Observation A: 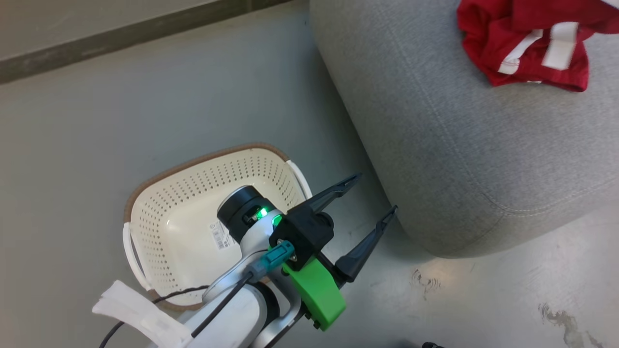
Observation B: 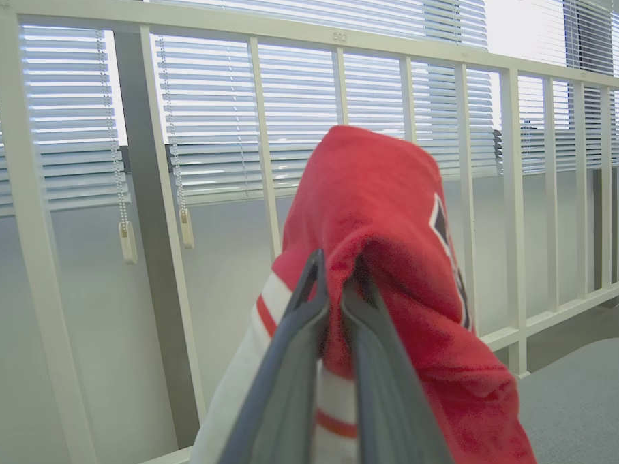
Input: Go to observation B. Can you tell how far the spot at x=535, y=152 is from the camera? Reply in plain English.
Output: The camera's distance to the spot at x=535, y=152 comes out to 111.2 centimeters.
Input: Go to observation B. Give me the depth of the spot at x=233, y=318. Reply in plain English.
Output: The image puts the spot at x=233, y=318 at a depth of 85.2 centimeters.
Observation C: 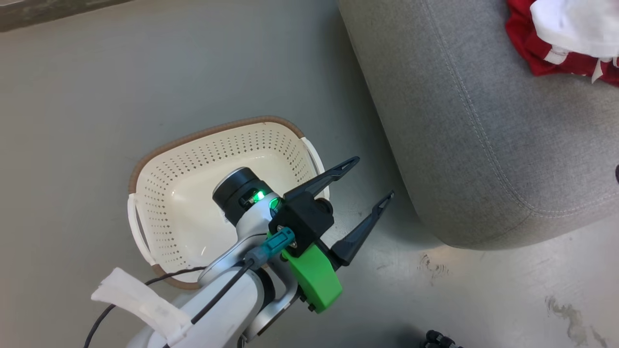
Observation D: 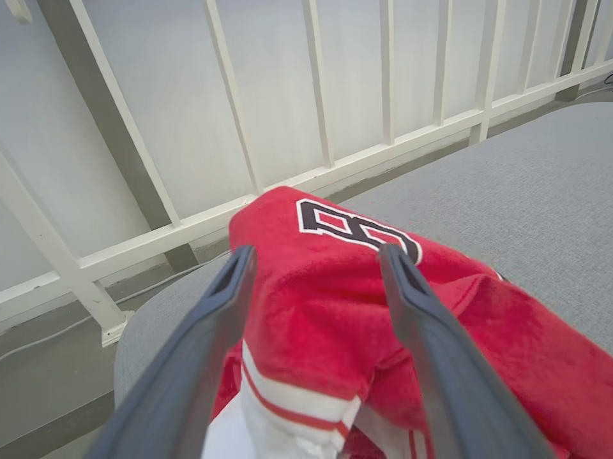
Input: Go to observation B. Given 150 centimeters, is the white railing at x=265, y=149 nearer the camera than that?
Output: Yep.
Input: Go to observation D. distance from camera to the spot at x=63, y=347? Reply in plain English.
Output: The spot at x=63, y=347 sits 57.4 centimeters from the camera.
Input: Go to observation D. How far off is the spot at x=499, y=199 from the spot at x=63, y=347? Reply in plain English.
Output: A string stretched from the spot at x=63, y=347 to the spot at x=499, y=199 would measure 74.6 centimeters.
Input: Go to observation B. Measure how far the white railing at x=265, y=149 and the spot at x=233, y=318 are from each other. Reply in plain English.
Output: distance from the white railing at x=265, y=149 to the spot at x=233, y=318 is roughly 42.8 centimeters
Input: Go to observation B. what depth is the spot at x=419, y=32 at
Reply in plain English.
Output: The spot at x=419, y=32 appears at a camera distance of 87.0 centimeters.
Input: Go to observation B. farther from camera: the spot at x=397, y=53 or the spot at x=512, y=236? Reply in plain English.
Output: Between the spot at x=397, y=53 and the spot at x=512, y=236, the object deeper in the scene is the spot at x=512, y=236.
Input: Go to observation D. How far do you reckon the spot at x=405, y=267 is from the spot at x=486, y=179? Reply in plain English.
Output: Taking depth into account, the spot at x=405, y=267 and the spot at x=486, y=179 are 31.8 centimeters apart.
